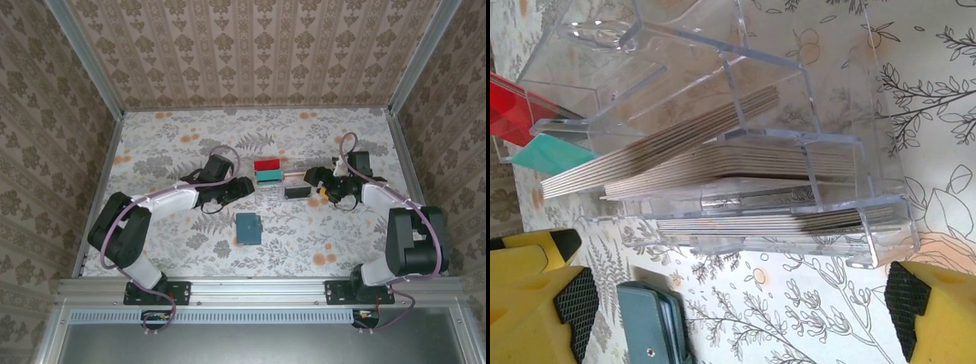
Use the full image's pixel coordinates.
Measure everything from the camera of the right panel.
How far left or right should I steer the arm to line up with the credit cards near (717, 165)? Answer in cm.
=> 0.6 cm left
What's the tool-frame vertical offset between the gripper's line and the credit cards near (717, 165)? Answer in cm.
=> 2.5 cm up
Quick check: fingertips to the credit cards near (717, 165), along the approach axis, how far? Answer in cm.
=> 1.8 cm
